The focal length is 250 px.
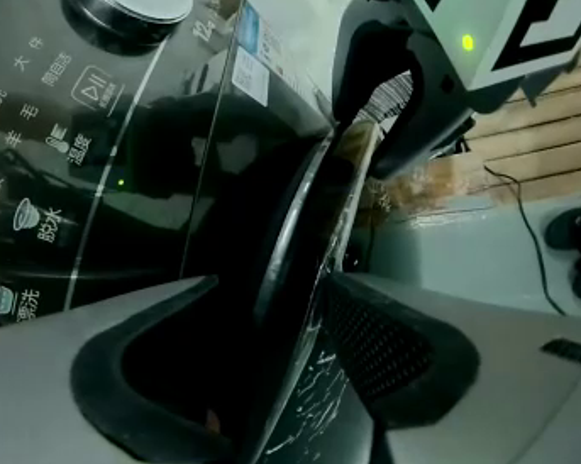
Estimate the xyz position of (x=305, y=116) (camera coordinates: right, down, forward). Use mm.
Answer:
(14, -99, 206)

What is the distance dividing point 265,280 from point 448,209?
0.75 meters

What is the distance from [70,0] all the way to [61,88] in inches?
1.77

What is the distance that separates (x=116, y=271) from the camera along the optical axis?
0.09 m

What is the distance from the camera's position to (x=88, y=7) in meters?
0.06

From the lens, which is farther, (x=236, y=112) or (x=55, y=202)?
(x=236, y=112)

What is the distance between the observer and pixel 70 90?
68 mm

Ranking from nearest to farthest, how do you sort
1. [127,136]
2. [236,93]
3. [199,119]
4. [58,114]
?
1. [58,114]
2. [127,136]
3. [199,119]
4. [236,93]

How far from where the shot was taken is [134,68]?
0.287 ft

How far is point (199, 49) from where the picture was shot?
4.59 inches

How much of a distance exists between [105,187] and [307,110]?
0.18 m

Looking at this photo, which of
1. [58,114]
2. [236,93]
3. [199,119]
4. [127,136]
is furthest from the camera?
[236,93]

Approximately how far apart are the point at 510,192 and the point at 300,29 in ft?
6.00

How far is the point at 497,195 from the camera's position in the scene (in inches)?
25.00

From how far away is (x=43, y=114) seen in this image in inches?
2.42

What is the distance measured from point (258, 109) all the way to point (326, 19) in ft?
6.48

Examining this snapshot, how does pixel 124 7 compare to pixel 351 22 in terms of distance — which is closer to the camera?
pixel 124 7

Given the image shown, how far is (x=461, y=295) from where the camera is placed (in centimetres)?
65.2

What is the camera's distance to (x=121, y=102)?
0.09 metres

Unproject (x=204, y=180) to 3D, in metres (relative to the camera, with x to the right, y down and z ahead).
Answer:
(-0.042, -0.024, 0.120)

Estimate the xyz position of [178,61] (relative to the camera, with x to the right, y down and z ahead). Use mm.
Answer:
(-59, -86, 106)

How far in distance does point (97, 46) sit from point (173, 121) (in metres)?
0.05

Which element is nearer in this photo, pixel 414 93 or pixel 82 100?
pixel 82 100
